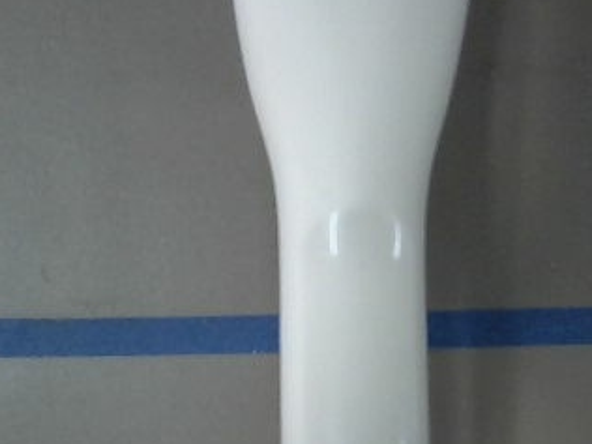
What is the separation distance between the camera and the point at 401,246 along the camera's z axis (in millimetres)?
146

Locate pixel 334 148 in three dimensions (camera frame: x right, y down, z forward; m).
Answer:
(0.006, -0.012, 0.146)

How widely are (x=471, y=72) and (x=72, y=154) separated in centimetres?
9.3

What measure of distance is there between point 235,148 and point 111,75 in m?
0.032

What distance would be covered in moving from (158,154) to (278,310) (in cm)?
4.7

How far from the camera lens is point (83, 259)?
0.204m

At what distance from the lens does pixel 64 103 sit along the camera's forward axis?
196 mm

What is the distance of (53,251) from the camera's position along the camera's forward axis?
20.3cm

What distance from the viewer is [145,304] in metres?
0.206

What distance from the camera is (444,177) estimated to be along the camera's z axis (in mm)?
205

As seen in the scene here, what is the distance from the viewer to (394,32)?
14.5cm

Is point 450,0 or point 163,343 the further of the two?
point 163,343

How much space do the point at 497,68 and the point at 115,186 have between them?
9.2 centimetres

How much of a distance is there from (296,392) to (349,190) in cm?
3.5

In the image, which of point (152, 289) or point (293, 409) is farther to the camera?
point (152, 289)

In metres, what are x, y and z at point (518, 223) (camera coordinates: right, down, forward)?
(0.053, 0.000, 0.208)

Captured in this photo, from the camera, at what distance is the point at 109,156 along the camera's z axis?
0.199m

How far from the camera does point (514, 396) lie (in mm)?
217

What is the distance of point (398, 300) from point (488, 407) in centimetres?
8.6

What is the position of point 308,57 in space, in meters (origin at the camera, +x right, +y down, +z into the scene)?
(0.002, -0.027, 0.146)
